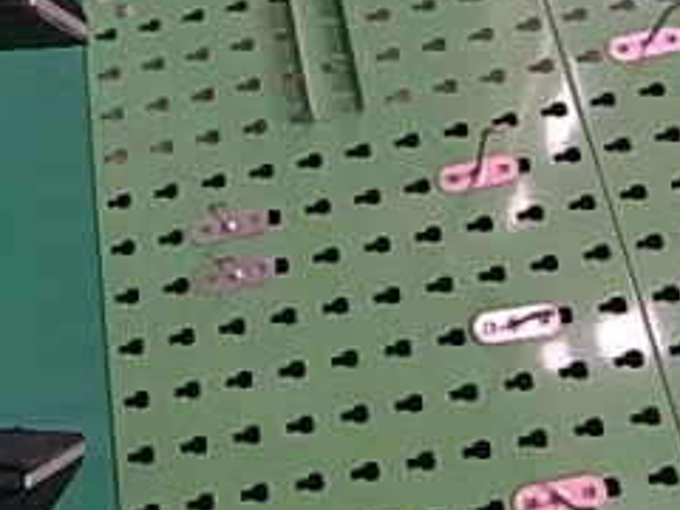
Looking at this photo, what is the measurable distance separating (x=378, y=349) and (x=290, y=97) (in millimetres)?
288

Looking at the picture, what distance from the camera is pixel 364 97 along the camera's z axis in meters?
0.643

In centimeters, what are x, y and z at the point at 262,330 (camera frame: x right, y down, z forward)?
(-7.6, 7.4, 61.1)

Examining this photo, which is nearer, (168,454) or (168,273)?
(168,454)

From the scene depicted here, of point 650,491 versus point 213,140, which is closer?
point 650,491

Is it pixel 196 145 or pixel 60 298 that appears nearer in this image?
pixel 60 298

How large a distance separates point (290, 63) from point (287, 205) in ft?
0.544

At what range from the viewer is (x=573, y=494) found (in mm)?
539

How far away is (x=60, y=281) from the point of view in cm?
55.7

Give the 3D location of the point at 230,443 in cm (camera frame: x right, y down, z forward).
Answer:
(-10.3, 17.9, 59.0)

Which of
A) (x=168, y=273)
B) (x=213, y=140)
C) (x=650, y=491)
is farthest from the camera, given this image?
(x=213, y=140)

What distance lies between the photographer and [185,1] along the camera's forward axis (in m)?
0.714

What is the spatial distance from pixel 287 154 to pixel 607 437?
0.417 meters

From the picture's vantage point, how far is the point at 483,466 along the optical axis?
0.557 m

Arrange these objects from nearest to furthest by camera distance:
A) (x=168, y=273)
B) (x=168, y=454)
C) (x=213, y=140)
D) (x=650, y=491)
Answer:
(x=650, y=491) → (x=168, y=454) → (x=168, y=273) → (x=213, y=140)

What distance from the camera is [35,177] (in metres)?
0.544

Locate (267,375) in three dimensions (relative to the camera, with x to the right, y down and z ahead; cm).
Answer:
(-6.9, 11.6, 60.0)

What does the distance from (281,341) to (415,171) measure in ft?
0.717

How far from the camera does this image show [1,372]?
1.479ft

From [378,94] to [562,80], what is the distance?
19.6 centimetres

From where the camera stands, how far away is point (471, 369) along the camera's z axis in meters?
0.577

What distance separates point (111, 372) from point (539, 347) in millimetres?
419

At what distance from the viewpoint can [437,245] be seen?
607mm
